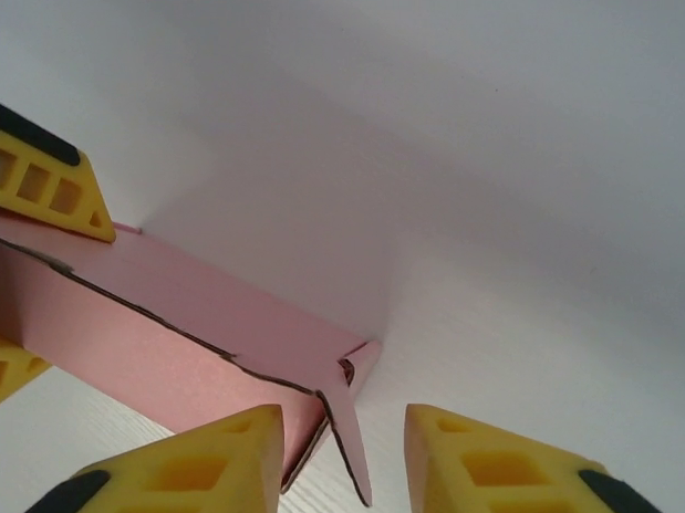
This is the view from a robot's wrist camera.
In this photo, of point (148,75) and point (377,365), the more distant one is point (148,75).
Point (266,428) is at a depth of 7.7 cm.
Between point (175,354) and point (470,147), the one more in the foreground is point (175,354).
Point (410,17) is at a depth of 23.1 cm.
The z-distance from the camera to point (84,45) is 26.3 cm.
